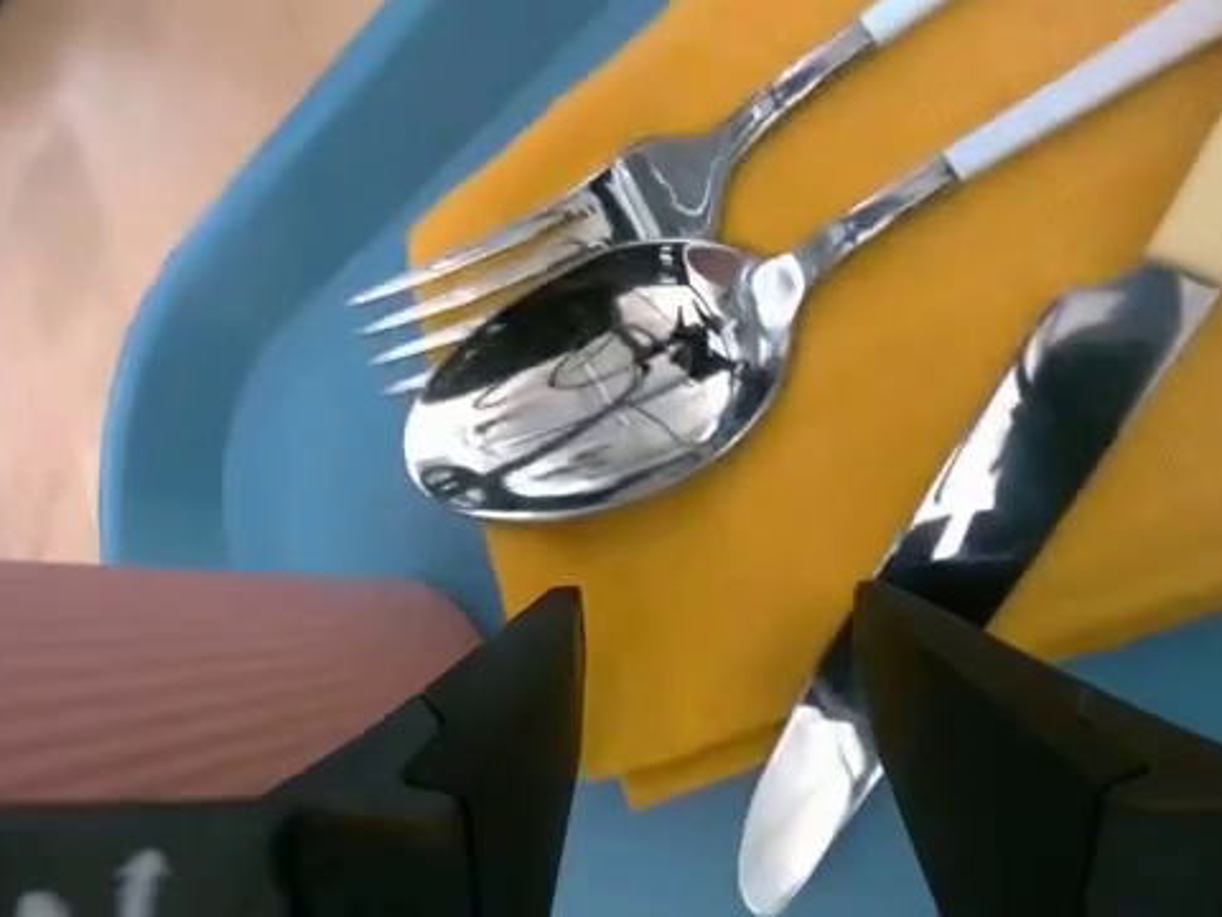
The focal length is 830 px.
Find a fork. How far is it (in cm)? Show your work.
Pixel: (647, 199)
Edge pixels: (641, 140), (695, 236)
Span in the image = √((695 - 641)² + (236 - 140)²) = 110 px
Actual span ≈ 1.7 cm
Depth = focal length × actual span / span in the image = 830 × 1.7 / 110 = 12.8 cm
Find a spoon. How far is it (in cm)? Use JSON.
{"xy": [609, 383], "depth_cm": 12.2}
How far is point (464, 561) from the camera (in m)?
0.161
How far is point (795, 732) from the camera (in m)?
0.112
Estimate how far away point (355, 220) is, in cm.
17.5
